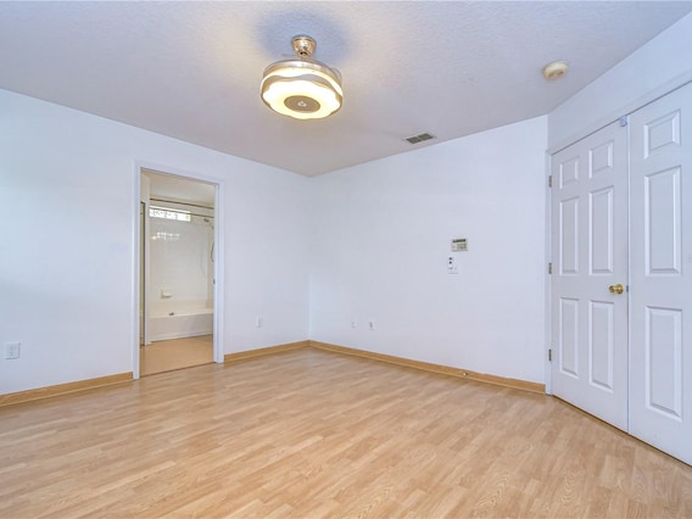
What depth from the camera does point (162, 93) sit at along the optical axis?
8.89ft

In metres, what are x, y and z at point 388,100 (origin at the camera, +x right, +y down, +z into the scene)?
(0.35, -1.35, 2.82)

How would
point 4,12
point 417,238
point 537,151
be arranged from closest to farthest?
point 4,12
point 537,151
point 417,238

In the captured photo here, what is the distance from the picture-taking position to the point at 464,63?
2320mm

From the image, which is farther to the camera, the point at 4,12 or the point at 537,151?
the point at 537,151

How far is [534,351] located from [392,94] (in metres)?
2.59

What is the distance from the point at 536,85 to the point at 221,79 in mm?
2424

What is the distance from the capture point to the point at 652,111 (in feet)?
6.98

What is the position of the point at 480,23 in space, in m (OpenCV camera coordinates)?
(0.78, -1.37, 1.95)

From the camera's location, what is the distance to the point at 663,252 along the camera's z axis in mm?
2042

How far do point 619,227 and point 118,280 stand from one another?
4278mm

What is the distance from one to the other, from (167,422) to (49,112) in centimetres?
286

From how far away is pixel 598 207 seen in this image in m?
2.51

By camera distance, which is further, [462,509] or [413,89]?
[413,89]

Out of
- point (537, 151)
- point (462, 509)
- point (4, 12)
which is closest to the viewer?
point (462, 509)

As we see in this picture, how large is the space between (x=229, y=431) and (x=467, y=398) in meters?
1.93

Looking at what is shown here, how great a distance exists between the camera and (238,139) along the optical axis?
3.69 m

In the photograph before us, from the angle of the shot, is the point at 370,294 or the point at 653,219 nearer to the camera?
the point at 653,219

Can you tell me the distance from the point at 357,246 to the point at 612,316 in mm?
2858

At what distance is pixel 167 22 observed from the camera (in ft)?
6.35

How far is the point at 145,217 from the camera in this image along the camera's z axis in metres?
4.77

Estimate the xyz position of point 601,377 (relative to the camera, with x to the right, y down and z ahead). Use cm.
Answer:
(186, 86, 245)

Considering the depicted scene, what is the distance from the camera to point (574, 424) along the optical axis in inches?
93.7
